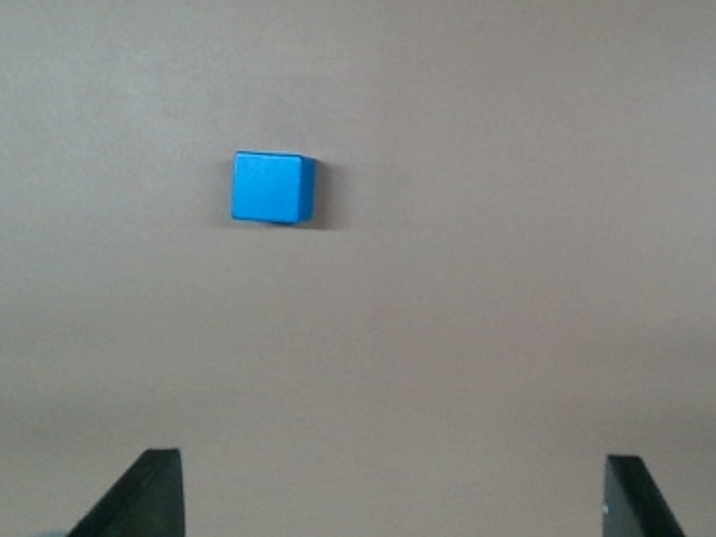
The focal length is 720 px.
In the photo, does the blue block at 271,183 appear to the left of the hand?
Yes.

What distance along the pointing axis separates the jaws from the blue block at 271,183? I need it in millimeters. No need to be exact. Say it as you would aloud.
Three hundred sixty-one millimetres.

